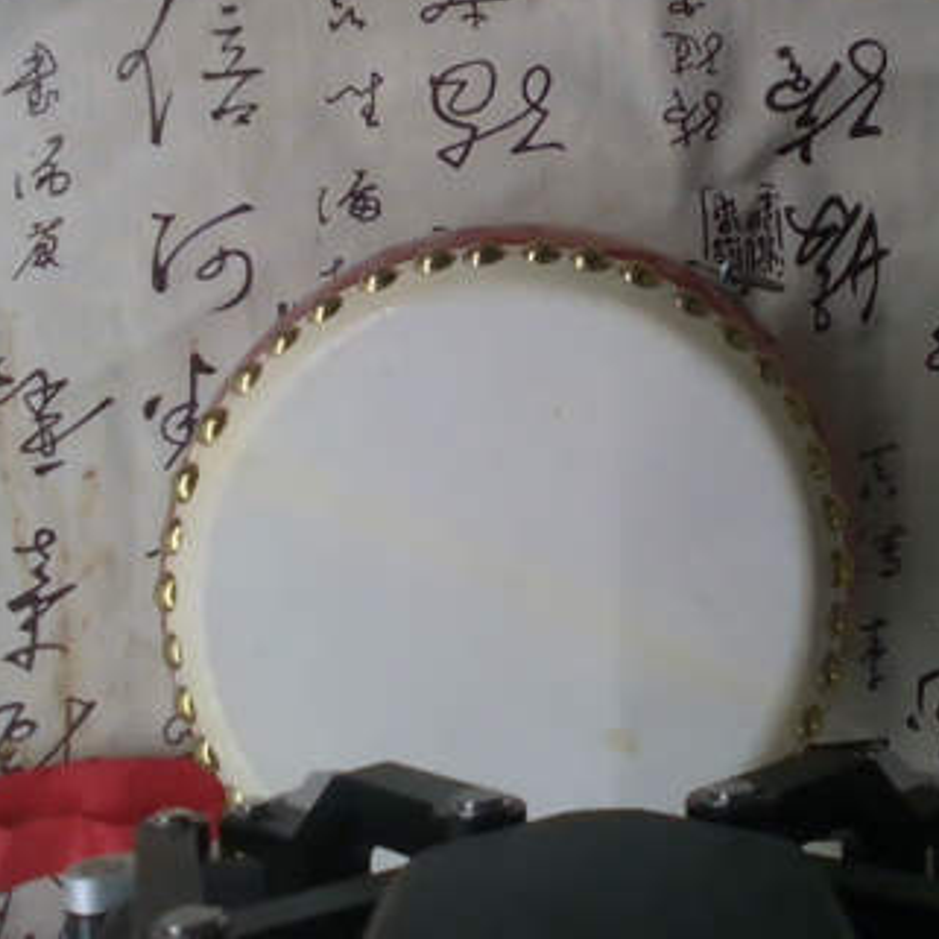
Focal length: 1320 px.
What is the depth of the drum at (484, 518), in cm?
30.3
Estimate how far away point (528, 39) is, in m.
0.40
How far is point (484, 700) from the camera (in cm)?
29.6
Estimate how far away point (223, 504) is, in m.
0.30
